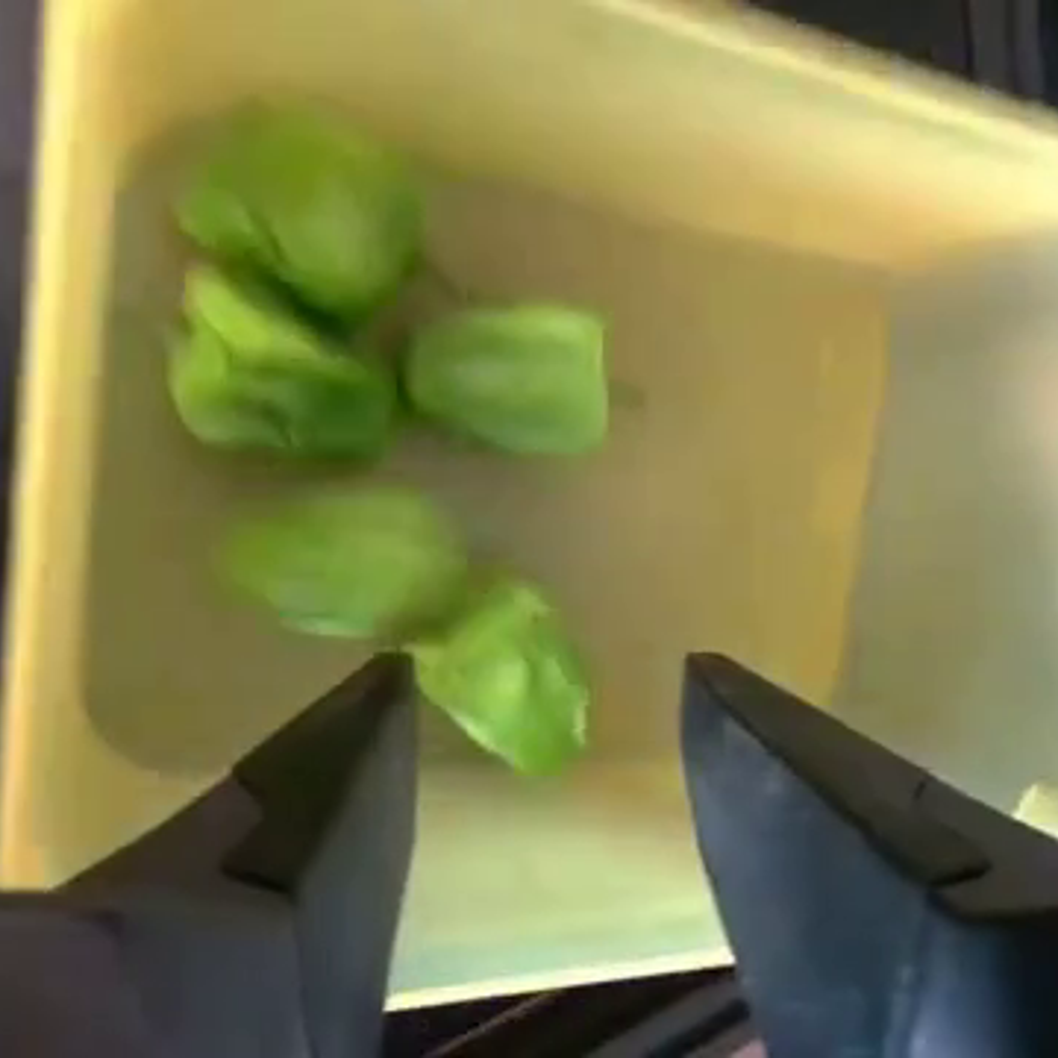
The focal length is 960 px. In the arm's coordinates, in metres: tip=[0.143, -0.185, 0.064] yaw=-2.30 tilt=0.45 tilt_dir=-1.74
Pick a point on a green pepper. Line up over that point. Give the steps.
Green pepper: at (498, 665)
Going straight down, the gripper lands at: (434, 629)
Offset right in the image ≈ 0.009 m
Offset up in the image ≈ -0.005 m
Image right, in the arm's axes = (cos(yaw), sin(yaw)) = (cos(-2.30), sin(-2.30)) = (-0.666, -0.746)
Image up, in the arm's axes = (-sin(yaw), cos(yaw)) = (0.746, -0.666)
Move = offset right × image right + offset up × image up = 0.009 × (-0.666, -0.746) + (-0.005) × (0.746, -0.666) = (-0.010, -0.003) m
New position = tip + move = (0.143, -0.185) + (-0.010, -0.003) = (0.133, -0.188) m
Length of the move = √((-0.010)² + (-0.003)²) = 0.010 m
Lined up before the move (within 0.02 m)? 0.010 < 0.02, so yes
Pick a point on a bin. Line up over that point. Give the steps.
Bin: at (909, 274)
Going straight down, the gripper lands at: (434, 629)
Offset right in the image ≈ 0.110 m
Offset up in the image ≈ 0.062 m
Image right, in the arm's axes = (cos(yaw), sin(yaw)) = (cos(-2.30), sin(-2.30)) = (-0.666, -0.746)
Image up, in the arm's axes = (-sin(yaw), cos(yaw)) = (0.746, -0.666)
Move = offset right × image right + offset up × image up = 0.110 × (-0.666, -0.746) + 0.062 × (0.746, -0.666) = (-0.027, -0.123) m
New position = tip + move = (0.143, -0.185) + (-0.027, -0.123) = (0.116, -0.308) m
Length of the move = √((-0.027)² + (-0.123)²) = 0.126 m
Lined up before the move (within 0.02 m)? 0.126 ≥ 0.02, so no
